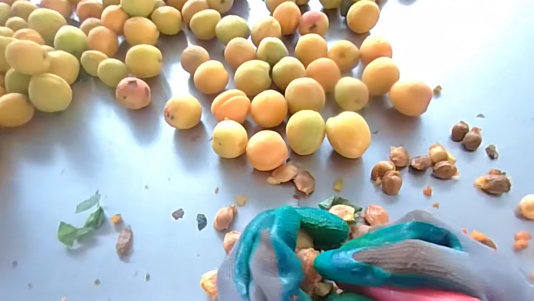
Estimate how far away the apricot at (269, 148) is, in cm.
38.8
